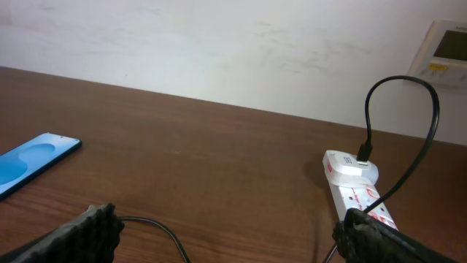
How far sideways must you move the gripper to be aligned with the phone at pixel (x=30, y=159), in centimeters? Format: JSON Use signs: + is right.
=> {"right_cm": -29.6}
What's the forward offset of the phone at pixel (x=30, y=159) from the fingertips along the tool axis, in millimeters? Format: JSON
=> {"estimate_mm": 220}
